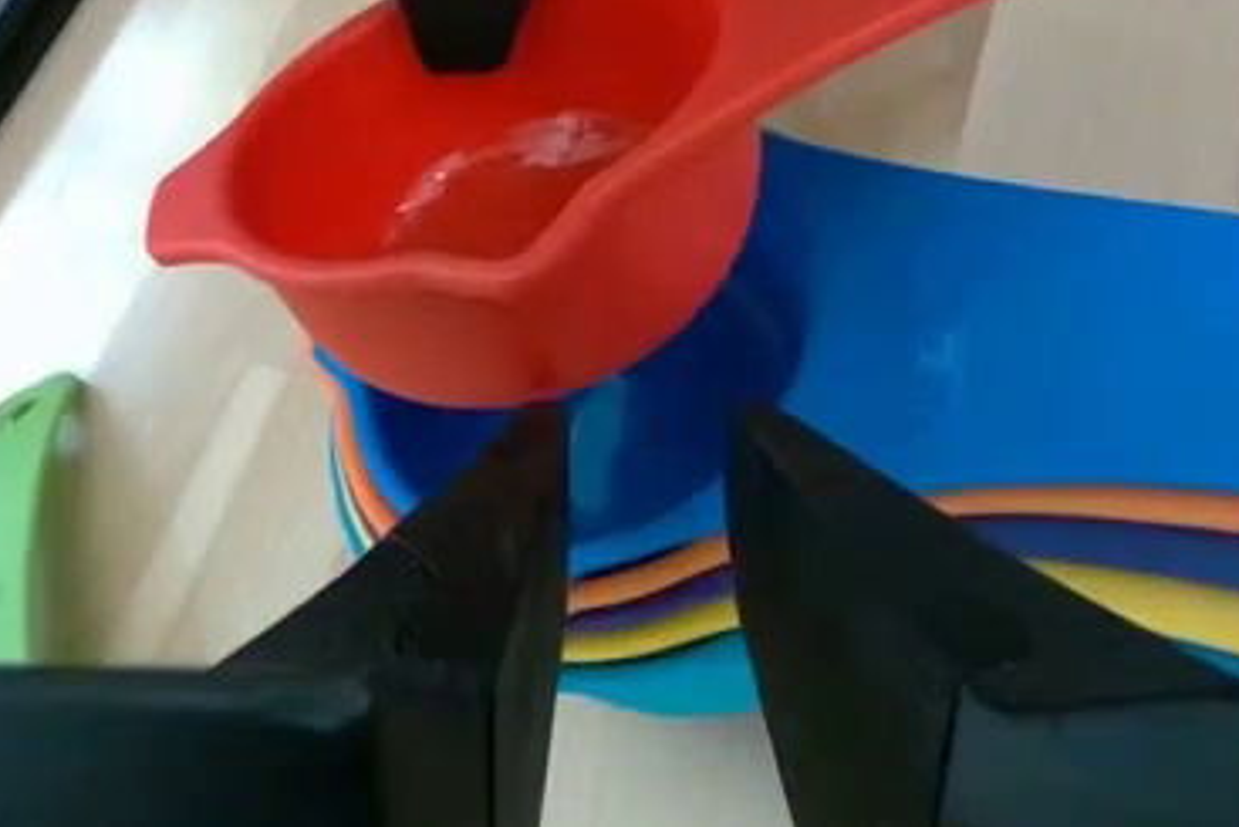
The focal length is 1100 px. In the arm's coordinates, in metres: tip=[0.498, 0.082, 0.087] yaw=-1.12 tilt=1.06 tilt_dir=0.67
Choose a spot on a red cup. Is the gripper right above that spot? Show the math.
Red cup: pixel (511, 312)
Going straight down, the gripper lands at: (698, 525)
Gap right in the picture ≈ -0.006 m
Gap up in the picture ≈ 0.005 m
Picture right, in the arm's axes = (cos(yaw), sin(yaw)) = (cos(-1.12), sin(-1.12)) = (0.436, -0.900)
Picture up, in the arm's axes = (-sin(yaw), cos(yaw)) = (0.900, 0.436)
Move = gap right × picture right + gap up × picture up = -0.006 × (0.436, -0.900) + 0.005 × (0.900, 0.436) = (0.002, 0.008) m
Target = tip + move = (0.498, 0.082) + (0.002, 0.008) = (0.500, 0.090) m
Length of the move = √(0.002² + 0.008²) = 0.008 m
Lined up (within 0.02 m)? 0.008 < 0.02, so yes
